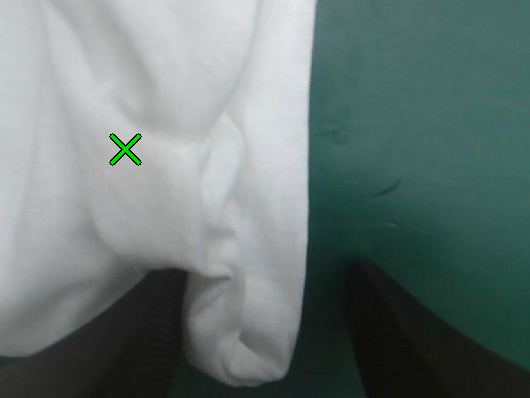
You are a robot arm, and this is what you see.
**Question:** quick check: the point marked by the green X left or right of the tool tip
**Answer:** left

